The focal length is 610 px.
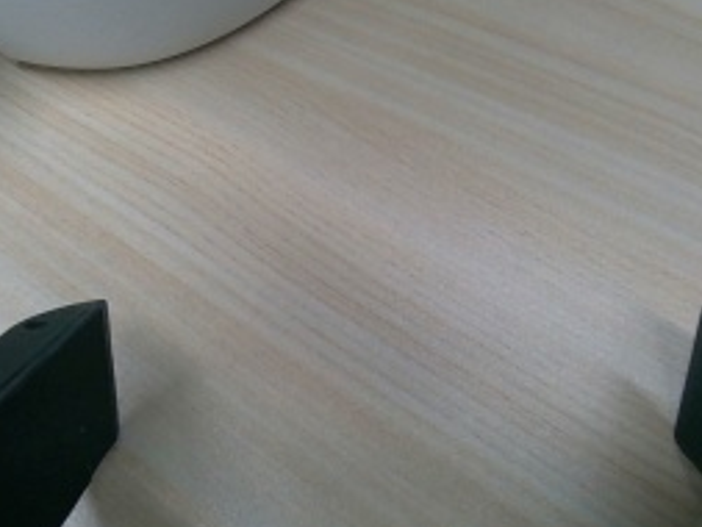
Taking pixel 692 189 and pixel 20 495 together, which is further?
pixel 692 189

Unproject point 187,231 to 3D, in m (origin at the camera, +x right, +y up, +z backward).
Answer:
(-0.032, 0.006, -0.117)

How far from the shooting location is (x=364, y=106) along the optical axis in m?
0.132

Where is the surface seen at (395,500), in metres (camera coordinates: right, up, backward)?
(0.007, -0.038, -0.095)

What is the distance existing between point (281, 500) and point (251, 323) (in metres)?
0.031

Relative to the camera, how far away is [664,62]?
14.0cm

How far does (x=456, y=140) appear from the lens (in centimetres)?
12.9

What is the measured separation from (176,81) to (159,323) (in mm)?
58

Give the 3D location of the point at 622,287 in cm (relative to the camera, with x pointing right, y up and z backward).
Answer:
(5.1, -0.4, -11.3)

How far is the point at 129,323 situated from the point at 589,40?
0.394 ft

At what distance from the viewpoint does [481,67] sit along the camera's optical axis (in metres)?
0.138

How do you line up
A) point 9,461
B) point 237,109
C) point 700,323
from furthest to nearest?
1. point 237,109
2. point 700,323
3. point 9,461

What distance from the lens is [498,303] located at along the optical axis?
111 mm

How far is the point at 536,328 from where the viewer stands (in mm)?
109

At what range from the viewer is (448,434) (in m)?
0.100

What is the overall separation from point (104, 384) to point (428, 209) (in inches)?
2.72

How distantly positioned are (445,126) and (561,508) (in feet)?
0.256

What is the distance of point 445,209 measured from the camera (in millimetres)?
120

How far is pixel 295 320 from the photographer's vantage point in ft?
0.356

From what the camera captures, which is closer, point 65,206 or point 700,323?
point 700,323

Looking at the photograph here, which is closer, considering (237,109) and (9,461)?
(9,461)

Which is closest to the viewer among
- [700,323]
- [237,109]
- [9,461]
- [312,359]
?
[9,461]
